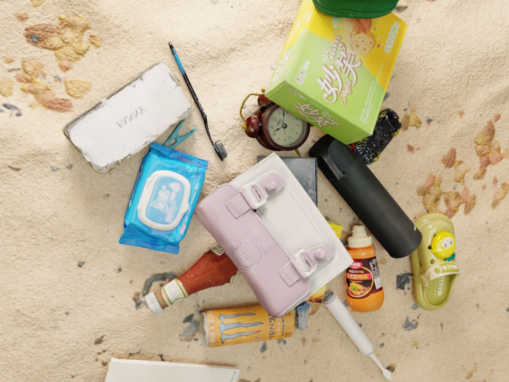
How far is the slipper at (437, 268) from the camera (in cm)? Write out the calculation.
Opposite edges: (429, 213), (438, 309)
True span parallel to the image plane ~ 17.6 cm
Span in the image = sqrt((438 - 429)**2 + (309 - 213)**2) = 96 px
Focal length ~ 490 px
Distance = focal length * true span / span in the image = 490 * 17.6 / 96 = 89.8 cm
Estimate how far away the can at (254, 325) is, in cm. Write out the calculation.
Opposite edges: (202, 329), (295, 318)
True span parallel to the image plane ~ 15.2 cm
Span in the image = sqrt((295 - 202)**2 + (329 - 318)**2) = 94 px
Distance = focal length * true span / span in the image = 490 * 15.2 / 94 = 79.2 cm
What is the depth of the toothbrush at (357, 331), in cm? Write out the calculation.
Opposite edges: (325, 293), (390, 379)
True span parallel to the image plane ~ 19.4 cm
Span in the image = sqrt((390 - 325)**2 + (379 - 293)**2) = 108 px
Distance = focal length * true span / span in the image = 490 * 19.4 / 108 = 88.0 cm
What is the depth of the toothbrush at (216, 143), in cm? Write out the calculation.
Opposite edges: (168, 44), (225, 158)
True span parallel to the image plane ~ 19.1 cm
Span in the image = sqrt((225 - 168)**2 + (158 - 44)**2) = 127 px
Distance = focal length * true span / span in the image = 490 * 19.1 / 127 = 73.7 cm
